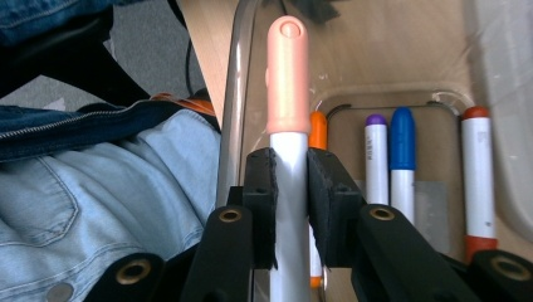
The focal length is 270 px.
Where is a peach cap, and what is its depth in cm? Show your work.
Position in the image: (288, 126)
Opposite edges: (288, 16), (288, 131)
Size in the image = 131 - 16 = 115 px
Real size ≈ 4.1 cm
Depth = focal length * real size / size in the image = 270 * 4.1 / 115 = 9.6 cm
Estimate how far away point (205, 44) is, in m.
0.283
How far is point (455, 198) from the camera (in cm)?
19.5
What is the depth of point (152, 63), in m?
1.112
